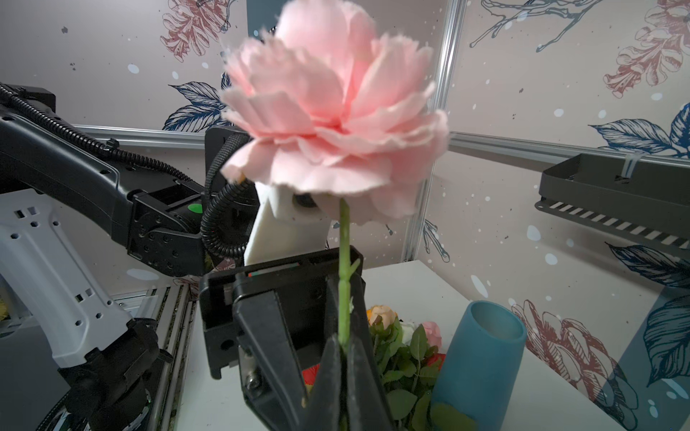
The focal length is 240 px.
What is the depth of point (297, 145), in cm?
6.5
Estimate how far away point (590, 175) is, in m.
0.43
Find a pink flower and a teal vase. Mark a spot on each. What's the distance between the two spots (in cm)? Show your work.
Pink flower: pixel (332, 111), depth ≈ 6.4 cm
Teal vase: pixel (482, 362), depth ≈ 30.9 cm
Offset across the image ≈ 27.3 cm
Depth offset = 30.9 - 6.4 = 24.5 cm
Straight-line distance = √(offset across the image² + depth offset²) = √(27.3² + 24.5²) = 36.7 cm
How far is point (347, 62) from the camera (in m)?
0.07
